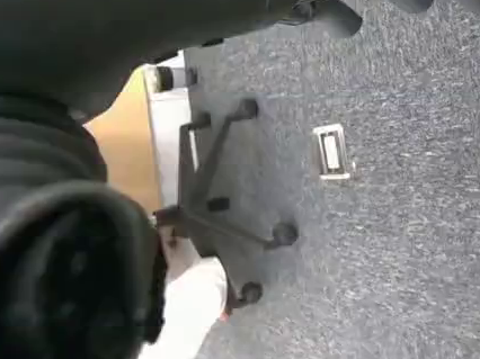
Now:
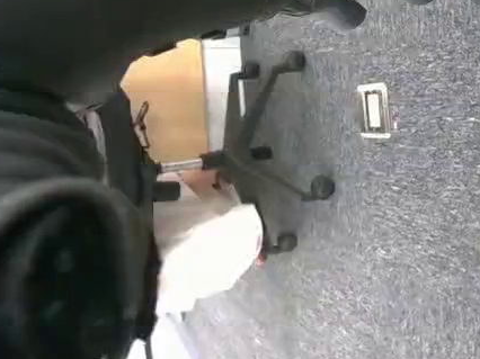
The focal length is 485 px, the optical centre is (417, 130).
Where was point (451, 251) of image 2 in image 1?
[420, 285]
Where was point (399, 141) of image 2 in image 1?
[359, 180]
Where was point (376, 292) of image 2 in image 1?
[349, 335]
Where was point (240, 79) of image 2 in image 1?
[191, 130]
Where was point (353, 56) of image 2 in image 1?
[306, 100]
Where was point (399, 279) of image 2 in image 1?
[370, 319]
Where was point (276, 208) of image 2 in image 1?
[238, 260]
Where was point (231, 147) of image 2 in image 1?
[186, 201]
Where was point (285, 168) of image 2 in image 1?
[244, 217]
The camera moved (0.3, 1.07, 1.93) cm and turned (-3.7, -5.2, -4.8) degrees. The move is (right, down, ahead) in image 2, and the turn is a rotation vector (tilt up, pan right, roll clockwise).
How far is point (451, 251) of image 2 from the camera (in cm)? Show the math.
Match in image 1: (420, 285)
Lens distortion: small
Without the rotation = (420, 285) rotated by (3.7, 5.2, 4.8) degrees = (452, 253)
Parallax in y = 253 - 251 = 2 px, too small to triangulate
Depth ≈ 89.2 cm
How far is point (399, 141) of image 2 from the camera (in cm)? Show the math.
Match in image 1: (359, 180)
Lens distortion: small
Without the rotation = (359, 180) rotated by (3.7, 5.2, 4.8) degrees = (401, 145)
Parallax in y = 145 - 141 = 4 px, too small to triangulate
Depth ≈ 96.7 cm
